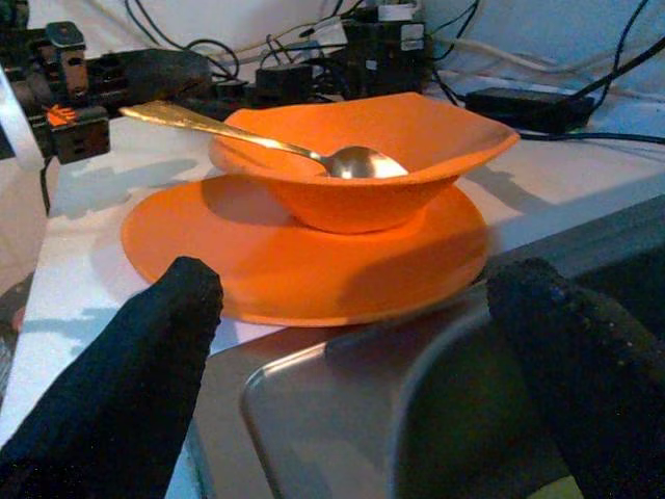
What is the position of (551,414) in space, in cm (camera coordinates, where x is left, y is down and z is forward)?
(-4.1, 3.2, 7.8)

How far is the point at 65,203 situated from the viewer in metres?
0.365

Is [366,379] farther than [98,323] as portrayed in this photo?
No

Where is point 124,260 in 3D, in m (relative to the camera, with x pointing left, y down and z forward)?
(0.138, 0.009, 0.270)

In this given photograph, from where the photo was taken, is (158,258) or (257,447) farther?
(158,258)

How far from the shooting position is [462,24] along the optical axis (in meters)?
0.582

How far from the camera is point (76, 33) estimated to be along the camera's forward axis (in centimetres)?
19.6

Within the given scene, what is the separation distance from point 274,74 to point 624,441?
1.680ft

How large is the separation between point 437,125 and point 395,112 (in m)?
0.047

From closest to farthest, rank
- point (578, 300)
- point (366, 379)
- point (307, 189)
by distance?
point (578, 300) < point (366, 379) < point (307, 189)

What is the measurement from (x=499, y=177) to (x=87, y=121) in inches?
12.17

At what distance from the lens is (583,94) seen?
1.323 feet

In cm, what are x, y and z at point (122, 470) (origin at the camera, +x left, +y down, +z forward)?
(3.1, 3.3, 6.1)

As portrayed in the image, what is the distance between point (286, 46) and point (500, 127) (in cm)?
58.3

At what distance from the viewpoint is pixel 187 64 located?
0.253m

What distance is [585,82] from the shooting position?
0.448 metres

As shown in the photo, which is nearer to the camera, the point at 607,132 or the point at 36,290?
the point at 36,290

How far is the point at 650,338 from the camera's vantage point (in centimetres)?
6.5

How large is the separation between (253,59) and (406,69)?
11.11 inches

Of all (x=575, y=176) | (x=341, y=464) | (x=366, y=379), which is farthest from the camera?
(x=575, y=176)

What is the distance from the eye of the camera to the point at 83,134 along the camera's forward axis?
0.699ft

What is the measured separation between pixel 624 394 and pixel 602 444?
0.035 ft

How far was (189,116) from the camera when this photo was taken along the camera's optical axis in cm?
24.4
